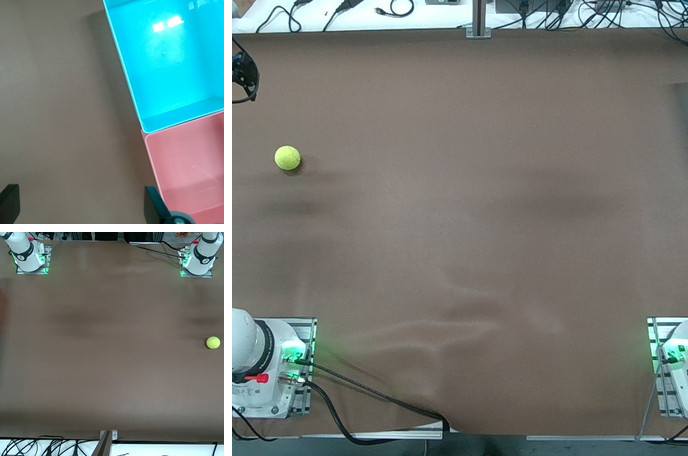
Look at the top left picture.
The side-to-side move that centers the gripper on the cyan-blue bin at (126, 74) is 78 mm right.
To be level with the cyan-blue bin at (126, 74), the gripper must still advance 321 mm.
